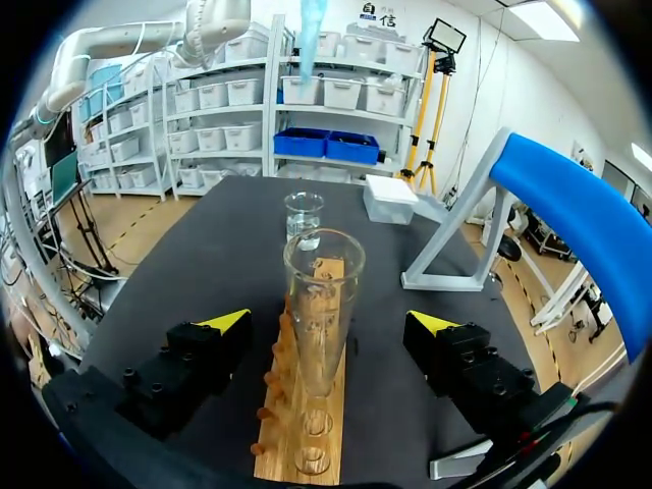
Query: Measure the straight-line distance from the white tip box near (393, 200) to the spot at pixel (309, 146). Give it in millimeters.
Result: 1346 millimeters
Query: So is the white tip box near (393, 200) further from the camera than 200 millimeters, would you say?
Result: yes
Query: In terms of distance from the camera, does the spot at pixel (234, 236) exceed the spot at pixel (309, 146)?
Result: no
